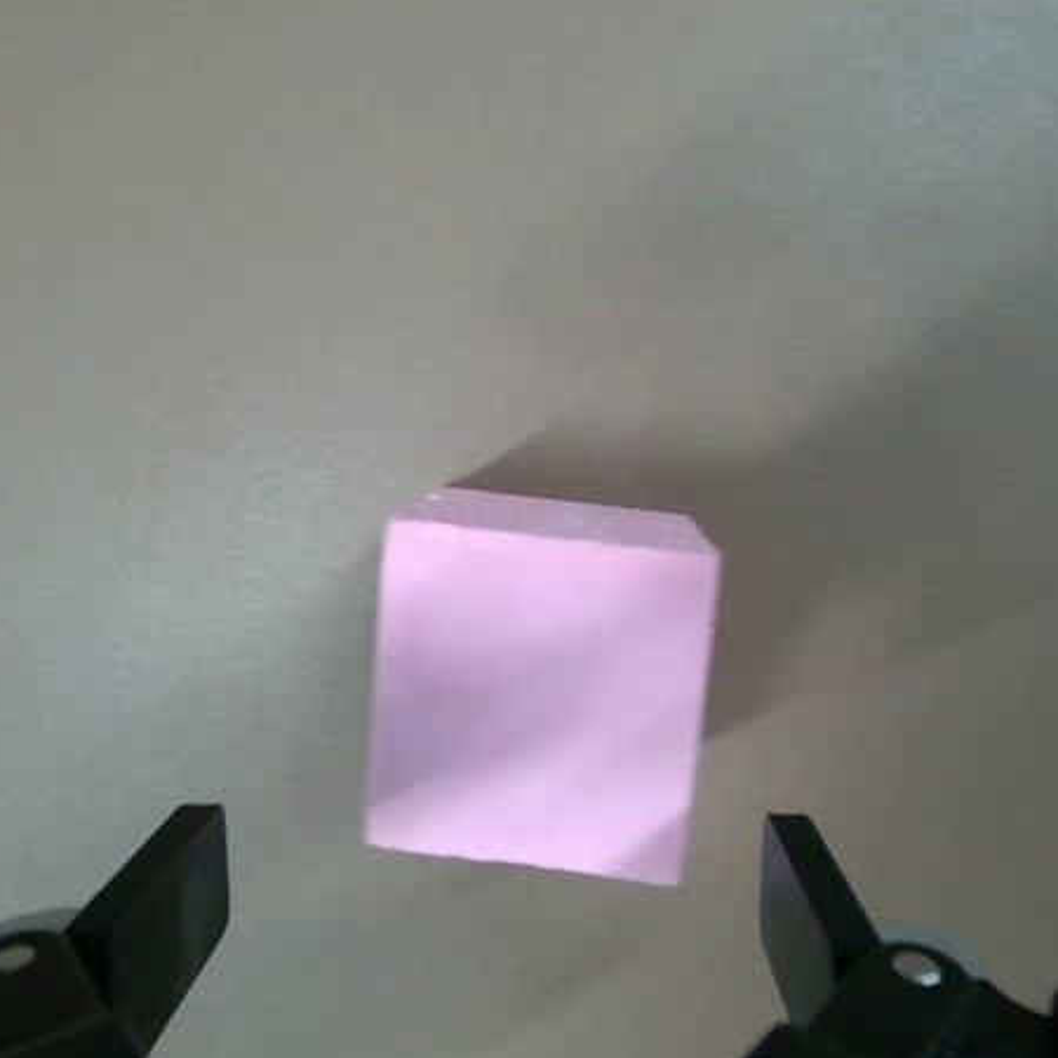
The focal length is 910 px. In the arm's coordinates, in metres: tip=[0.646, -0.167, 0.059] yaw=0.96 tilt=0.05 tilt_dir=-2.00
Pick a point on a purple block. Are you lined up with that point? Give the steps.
Purple block: pixel (541, 624)
Going straight down, the gripper lands at: (499, 845)
Offset right in the image ≈ 0.010 m
Offset up in the image ≈ 0.042 m
Image right, in the arm's axes = (cos(yaw), sin(yaw)) = (cos(0.96), sin(0.96)) = (0.574, 0.819)
Image up, in the arm's axes = (-sin(yaw), cos(yaw)) = (-0.819, 0.574)
Move = offset right * image right + offset up * image up = 0.010 * (0.574, 0.819) + 0.042 * (-0.819, 0.574) = (-0.029, 0.032) m
Target = tip + move = (0.646, -0.167) + (-0.029, 0.032) = (0.617, -0.135) m
Distance to move = sqrt((-0.029)^2 + 0.032^2) = 0.043 m
Lined up (within 0.02 m)? 0.043 >= 0.02, so no
